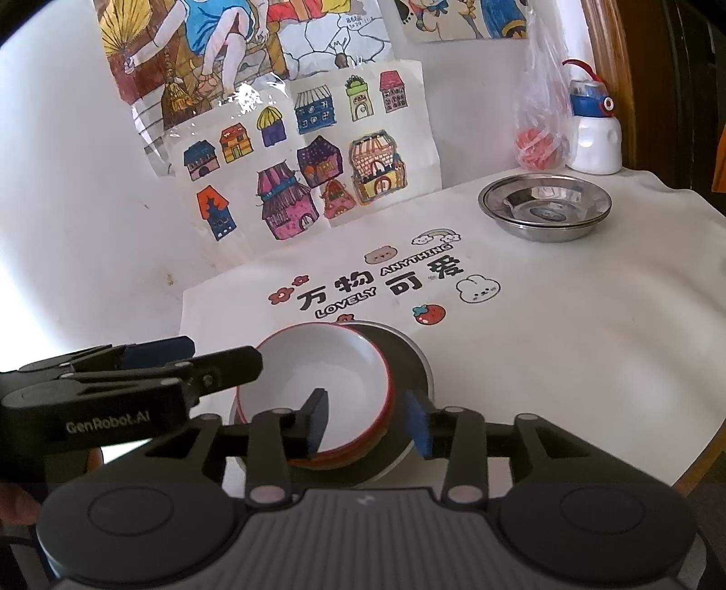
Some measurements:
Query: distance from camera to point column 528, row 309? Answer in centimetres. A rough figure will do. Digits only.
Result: 26
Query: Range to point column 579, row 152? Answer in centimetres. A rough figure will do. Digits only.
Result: 41
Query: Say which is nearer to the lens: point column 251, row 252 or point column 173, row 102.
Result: point column 173, row 102
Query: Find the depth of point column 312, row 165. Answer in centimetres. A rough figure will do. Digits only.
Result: 43
